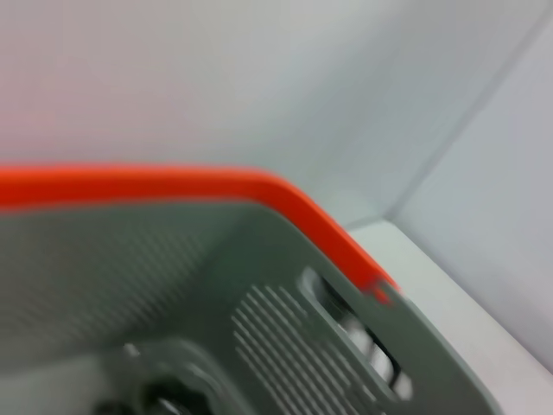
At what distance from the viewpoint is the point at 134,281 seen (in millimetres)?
432

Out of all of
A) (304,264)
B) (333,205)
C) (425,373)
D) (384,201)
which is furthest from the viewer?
(384,201)

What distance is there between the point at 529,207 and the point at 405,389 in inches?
19.62

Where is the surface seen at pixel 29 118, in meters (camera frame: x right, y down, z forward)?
(-0.147, -0.056, 0.324)

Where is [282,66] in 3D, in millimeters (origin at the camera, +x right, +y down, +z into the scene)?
(10, -123, 448)

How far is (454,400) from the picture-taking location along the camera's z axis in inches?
13.64

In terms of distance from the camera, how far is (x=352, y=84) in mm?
541

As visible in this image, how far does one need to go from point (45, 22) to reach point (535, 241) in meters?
0.716

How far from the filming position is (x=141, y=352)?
464mm

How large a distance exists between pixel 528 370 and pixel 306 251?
533mm

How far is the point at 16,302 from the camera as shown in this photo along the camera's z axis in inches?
14.34

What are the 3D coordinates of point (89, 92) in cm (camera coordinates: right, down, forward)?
(-11.5, -7.6, 33.8)

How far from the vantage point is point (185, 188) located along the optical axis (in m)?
0.384

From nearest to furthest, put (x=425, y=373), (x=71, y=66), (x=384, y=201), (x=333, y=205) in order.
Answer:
(x=71, y=66), (x=425, y=373), (x=333, y=205), (x=384, y=201)

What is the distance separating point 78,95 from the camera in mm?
335

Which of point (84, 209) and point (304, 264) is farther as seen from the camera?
point (304, 264)

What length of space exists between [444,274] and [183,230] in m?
0.567

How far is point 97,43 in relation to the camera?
31.6cm

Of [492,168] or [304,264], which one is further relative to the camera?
[492,168]

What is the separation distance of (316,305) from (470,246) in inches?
19.65

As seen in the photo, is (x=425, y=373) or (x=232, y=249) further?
(x=232, y=249)

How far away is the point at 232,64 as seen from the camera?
1.329 ft

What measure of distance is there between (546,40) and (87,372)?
680mm
